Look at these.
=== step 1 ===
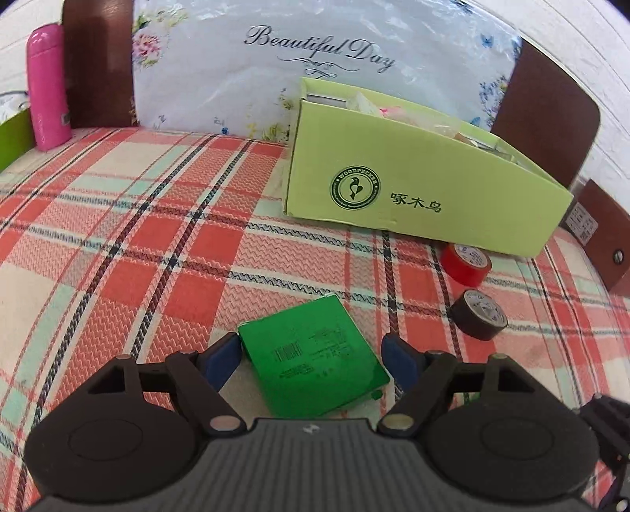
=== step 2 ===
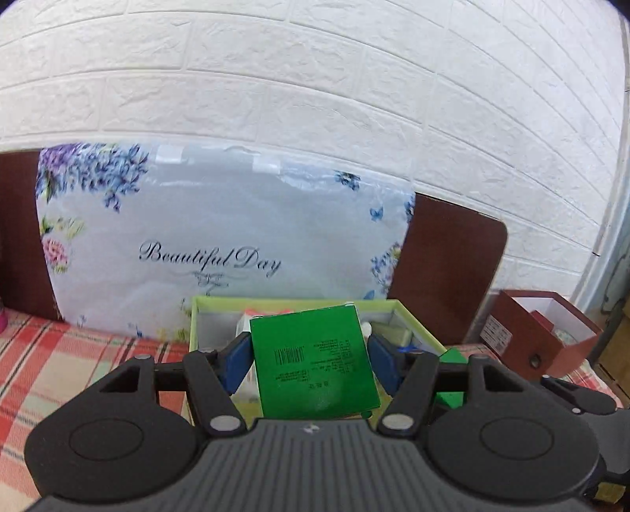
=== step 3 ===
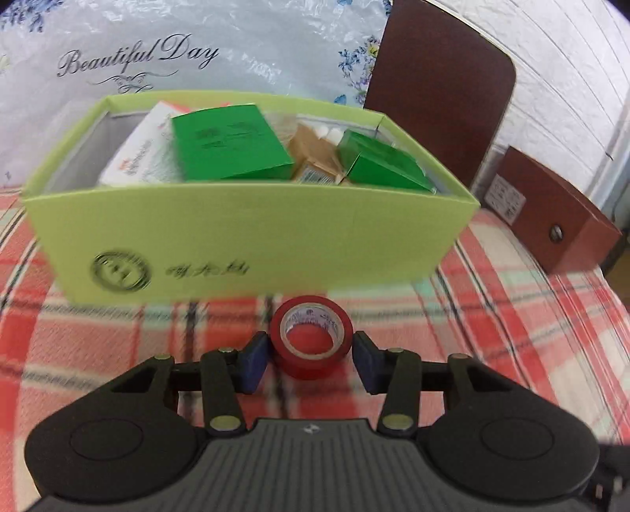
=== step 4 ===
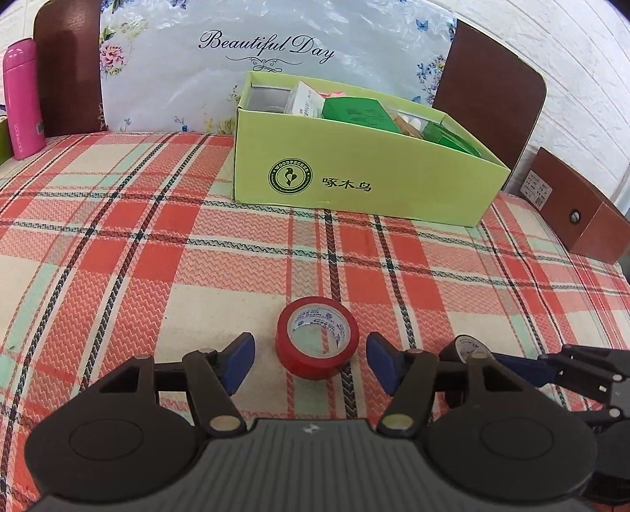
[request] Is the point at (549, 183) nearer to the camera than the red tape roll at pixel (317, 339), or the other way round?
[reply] Going with the red tape roll at pixel (317, 339).
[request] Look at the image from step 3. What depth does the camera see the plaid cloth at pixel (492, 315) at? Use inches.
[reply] Its depth is about 9.1 in.
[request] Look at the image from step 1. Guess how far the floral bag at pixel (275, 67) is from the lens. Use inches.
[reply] I'd estimate 11.1 in.
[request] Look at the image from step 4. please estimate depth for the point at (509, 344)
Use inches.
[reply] Its depth is about 8.1 in.
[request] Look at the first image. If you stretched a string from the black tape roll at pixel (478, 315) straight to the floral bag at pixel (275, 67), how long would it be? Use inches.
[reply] They're about 12.9 in apart.
